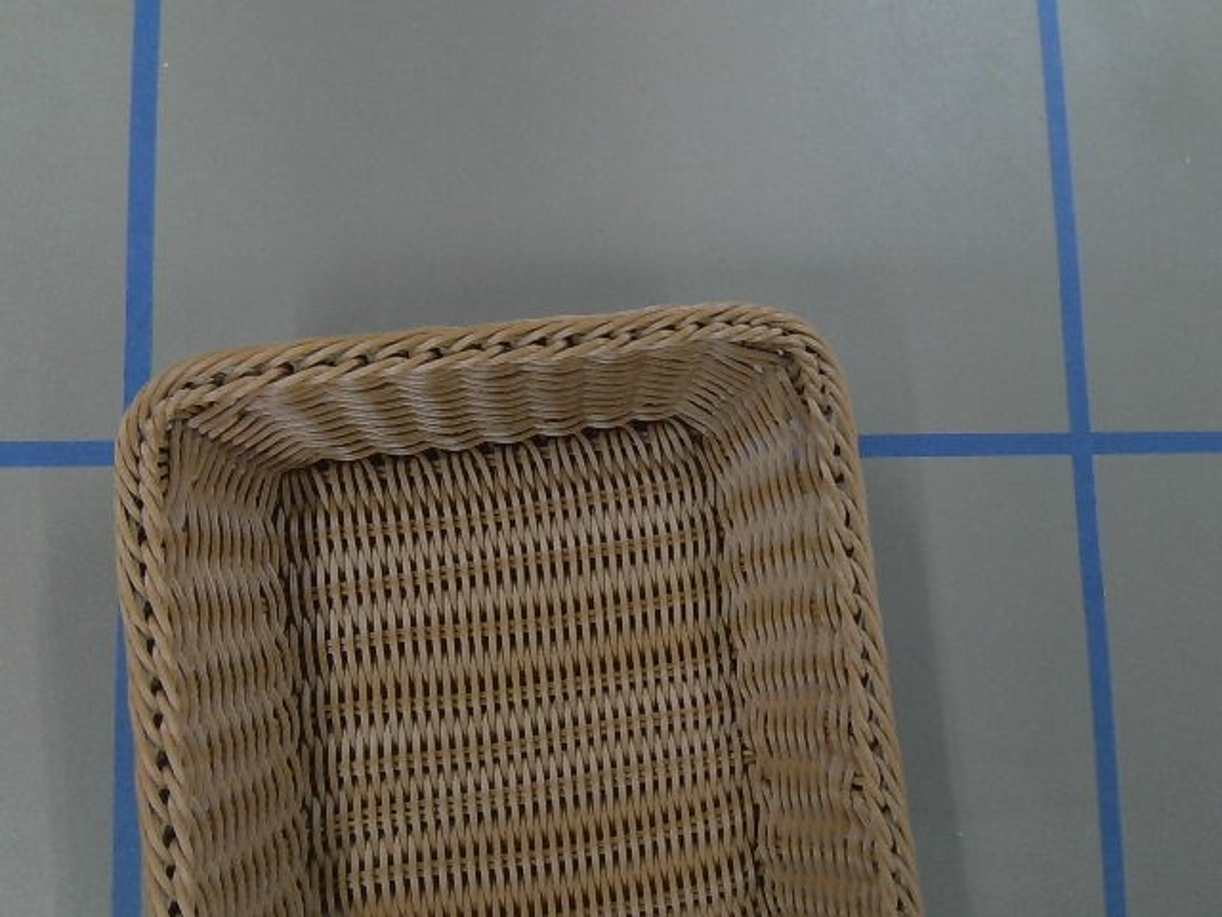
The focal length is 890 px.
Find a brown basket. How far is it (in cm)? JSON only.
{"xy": [503, 612], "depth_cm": 34.8}
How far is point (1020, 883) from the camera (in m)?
0.376
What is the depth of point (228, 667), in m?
0.310
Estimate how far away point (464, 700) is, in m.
0.343
